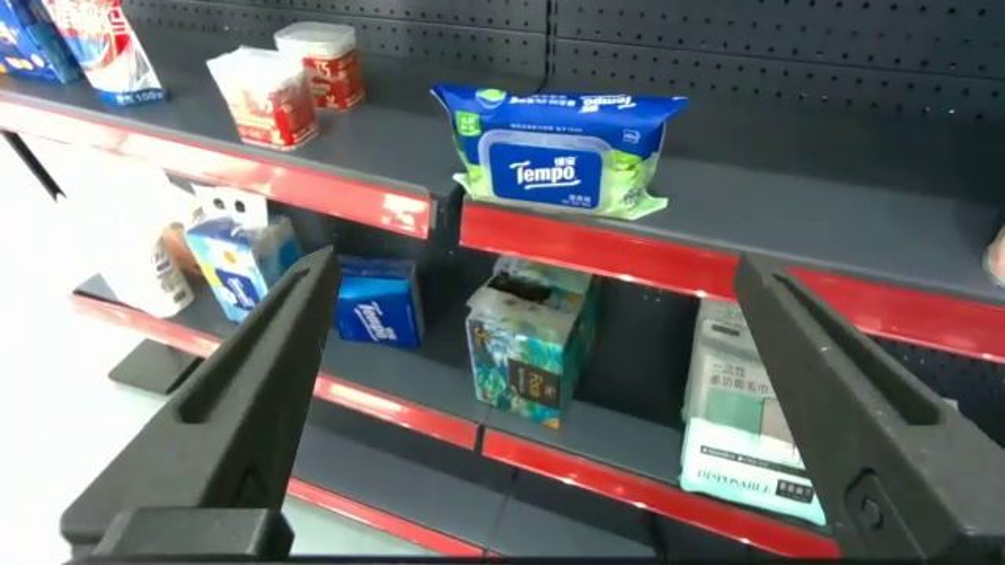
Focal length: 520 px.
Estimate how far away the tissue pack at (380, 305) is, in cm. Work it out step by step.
Actual span ~ 13.1 cm
Opposite edges: (378, 341), (384, 259)
Apparent span = sqrt((384 - 378)**2 + (341 - 259)**2) = 82 px
Depth = focal length * actual span / apparent span = 520 * 13.1 / 82 = 83.1 cm
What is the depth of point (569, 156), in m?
0.42
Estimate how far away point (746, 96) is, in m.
0.61
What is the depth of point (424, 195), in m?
0.48
